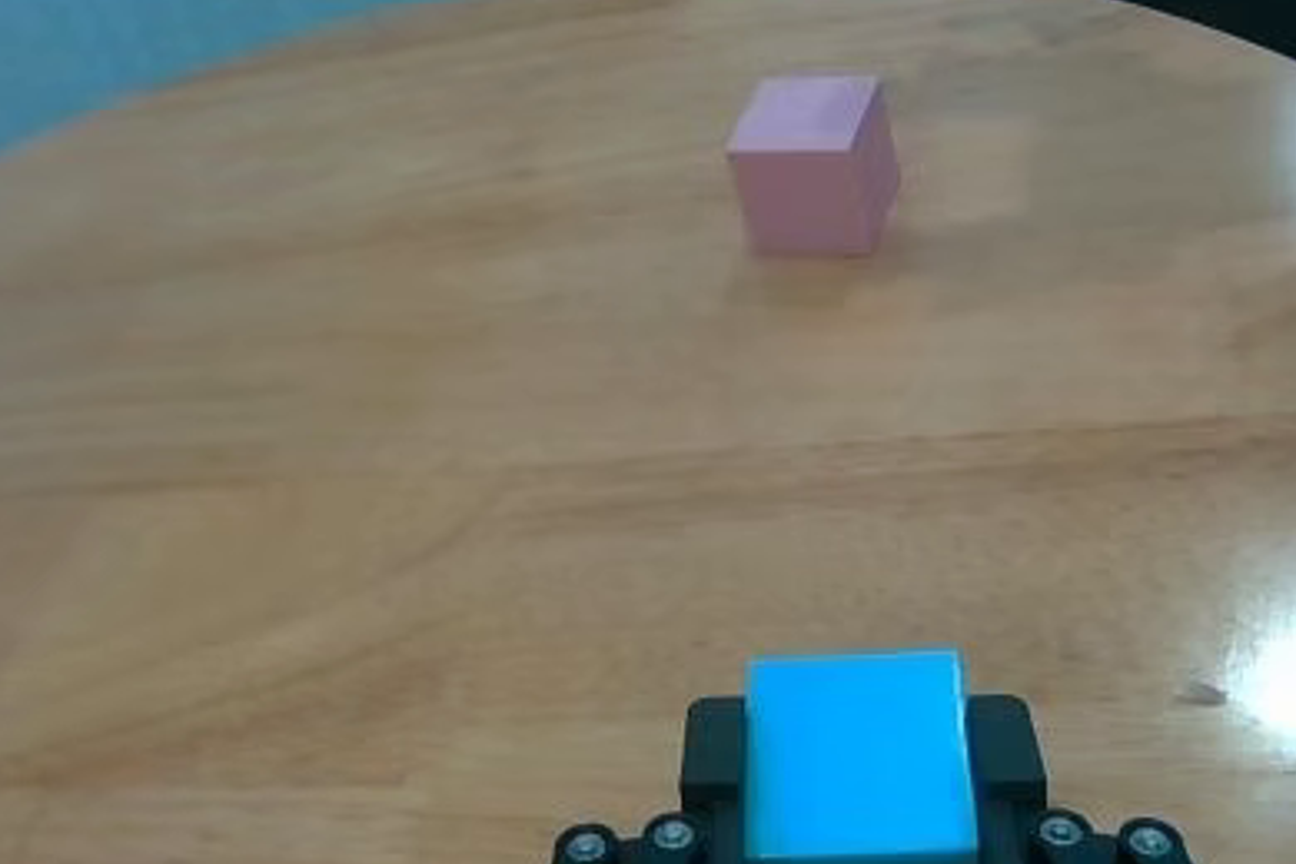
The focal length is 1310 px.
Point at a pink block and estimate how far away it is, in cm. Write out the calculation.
Location: (815, 174)
Opposite edges: (814, 78), (814, 254)
Span in pixels = 254 - 78 = 176 px
Real span ~ 4.1 cm
Depth = focal length * real span / span in pixels = 1310 * 4.1 / 176 = 30.5 cm
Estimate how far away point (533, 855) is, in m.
0.215
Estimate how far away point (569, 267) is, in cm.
33.1
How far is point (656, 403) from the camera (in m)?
0.287
